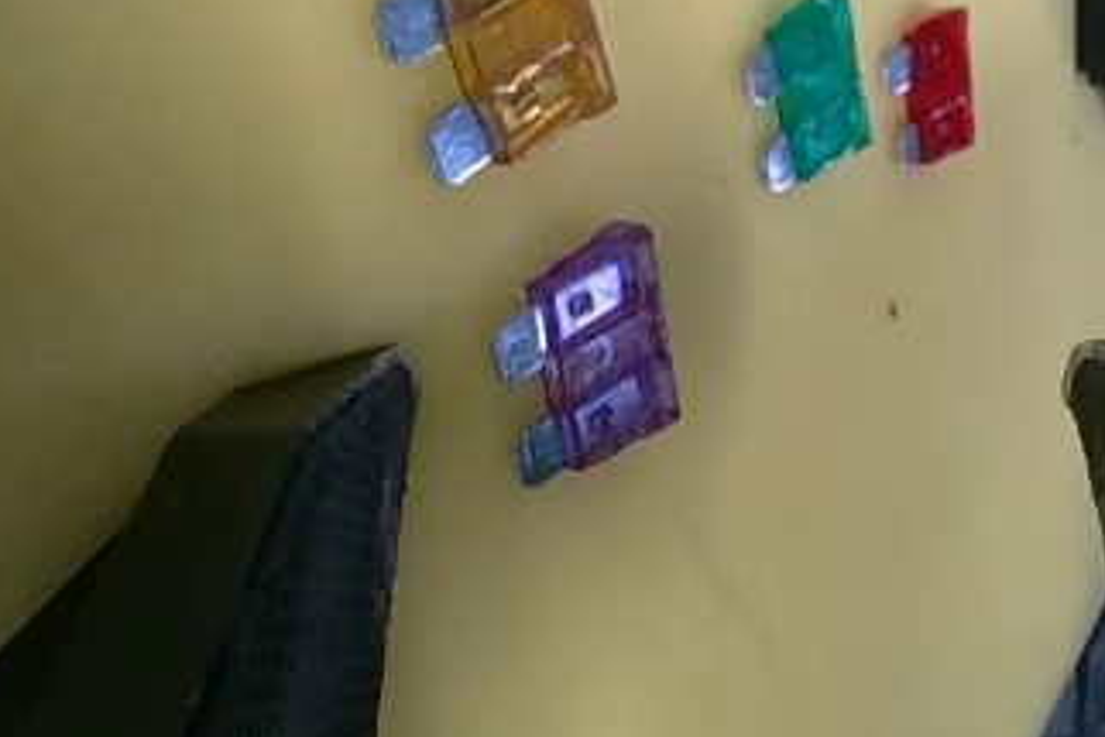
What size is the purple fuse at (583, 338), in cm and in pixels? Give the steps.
True size ≈ 1.7 cm
Edge pixels: (570, 255), (603, 458)
Size in pixels = √((603 - 570)² + (458 - 255)²) = 206 px
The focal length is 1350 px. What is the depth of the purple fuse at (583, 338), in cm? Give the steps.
Depth = focal length × true size / size in pixels = 1350 × 1.7 / 206 = 11.1 cm
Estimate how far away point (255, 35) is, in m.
0.085
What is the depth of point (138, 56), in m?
0.078
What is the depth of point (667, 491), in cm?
12.3
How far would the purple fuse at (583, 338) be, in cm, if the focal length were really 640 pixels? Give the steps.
Depth = focal length × true size / size in pixels = 640 × 1.7 / 206 = 5.3 cm
